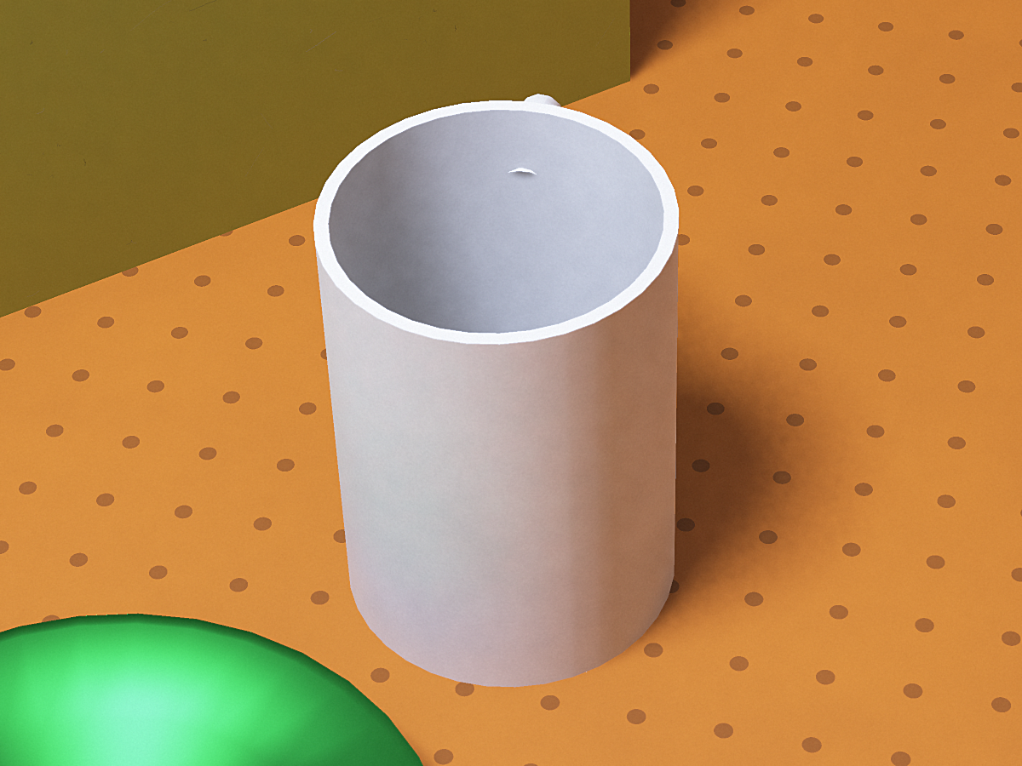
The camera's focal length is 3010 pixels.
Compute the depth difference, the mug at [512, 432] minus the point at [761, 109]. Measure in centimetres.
-19.5cm
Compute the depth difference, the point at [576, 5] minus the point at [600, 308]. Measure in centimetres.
18.9cm
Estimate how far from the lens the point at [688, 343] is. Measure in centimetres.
73.8cm
